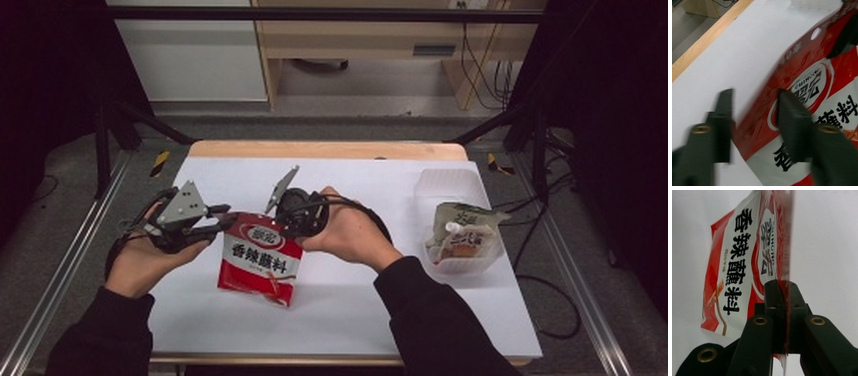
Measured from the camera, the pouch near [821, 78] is 0.164 m away.
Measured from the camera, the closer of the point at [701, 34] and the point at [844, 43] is the point at [844, 43].
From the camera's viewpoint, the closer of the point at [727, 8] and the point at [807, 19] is the point at [807, 19].
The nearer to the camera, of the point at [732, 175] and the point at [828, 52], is the point at [828, 52].
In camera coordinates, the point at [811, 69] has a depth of 0.151 m.
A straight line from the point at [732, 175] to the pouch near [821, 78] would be 0.199 m long.
